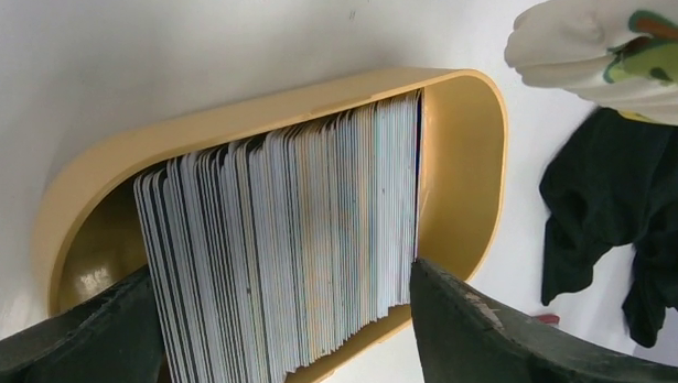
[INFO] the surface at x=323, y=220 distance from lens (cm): 16
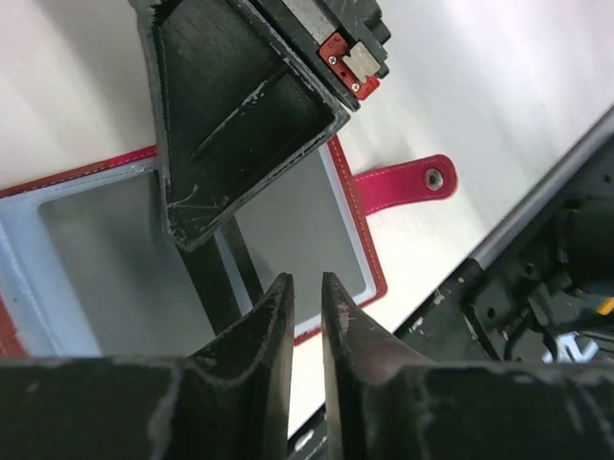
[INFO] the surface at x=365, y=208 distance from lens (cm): 21
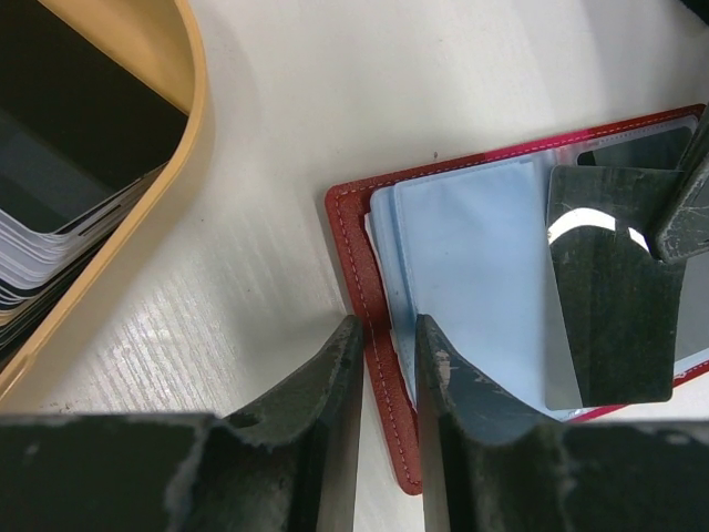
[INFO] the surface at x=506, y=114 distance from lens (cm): 16
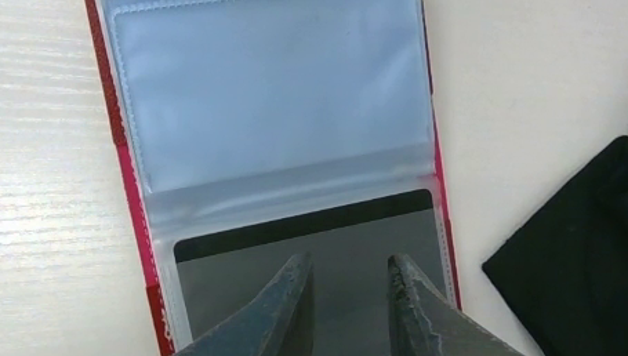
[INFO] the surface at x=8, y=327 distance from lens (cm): 18
